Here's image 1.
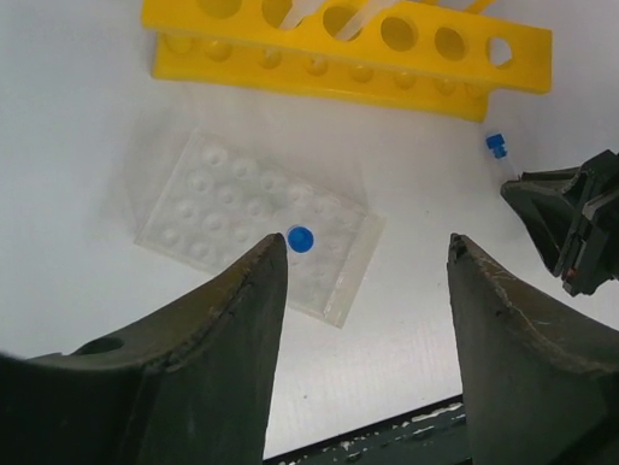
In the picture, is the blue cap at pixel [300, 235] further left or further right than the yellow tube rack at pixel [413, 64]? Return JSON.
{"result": "left"}
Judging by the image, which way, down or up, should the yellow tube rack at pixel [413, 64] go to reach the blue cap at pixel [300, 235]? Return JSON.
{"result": "down"}
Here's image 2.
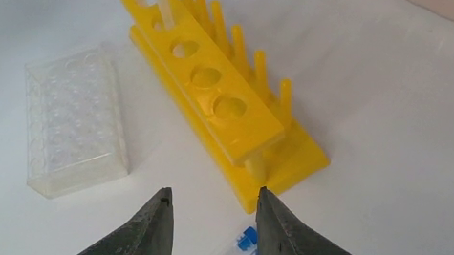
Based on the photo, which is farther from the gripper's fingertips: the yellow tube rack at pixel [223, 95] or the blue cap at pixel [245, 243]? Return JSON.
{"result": "blue cap"}
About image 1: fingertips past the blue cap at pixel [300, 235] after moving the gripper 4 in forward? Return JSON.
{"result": true}
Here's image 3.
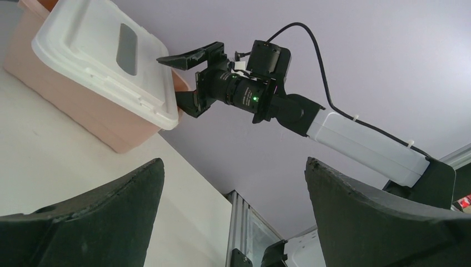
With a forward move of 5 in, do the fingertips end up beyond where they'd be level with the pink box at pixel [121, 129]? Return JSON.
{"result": false}
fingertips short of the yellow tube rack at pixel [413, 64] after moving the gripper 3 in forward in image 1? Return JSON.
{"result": true}
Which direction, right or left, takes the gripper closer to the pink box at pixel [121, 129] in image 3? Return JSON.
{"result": "left"}
